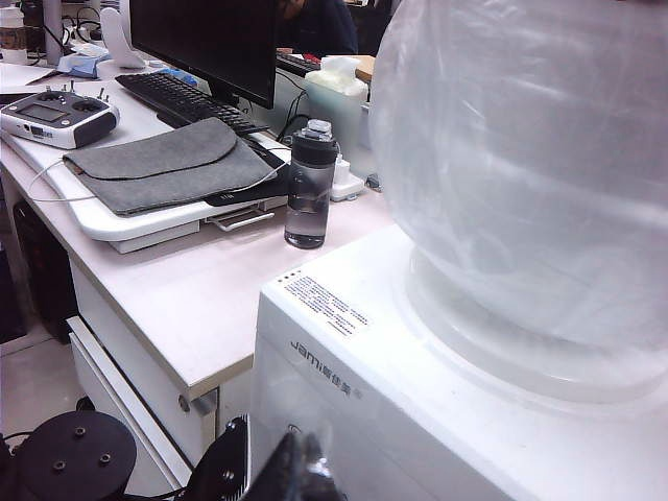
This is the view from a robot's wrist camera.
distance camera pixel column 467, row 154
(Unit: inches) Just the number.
9.2
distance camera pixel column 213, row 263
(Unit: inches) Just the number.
28.4
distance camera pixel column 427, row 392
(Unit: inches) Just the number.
11.3
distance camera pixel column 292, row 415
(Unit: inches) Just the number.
14.4
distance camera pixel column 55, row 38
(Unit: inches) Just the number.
55.6
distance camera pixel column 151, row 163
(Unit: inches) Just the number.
32.0
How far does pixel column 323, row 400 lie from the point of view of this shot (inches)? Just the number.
13.1
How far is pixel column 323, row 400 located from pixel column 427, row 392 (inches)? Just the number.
3.2
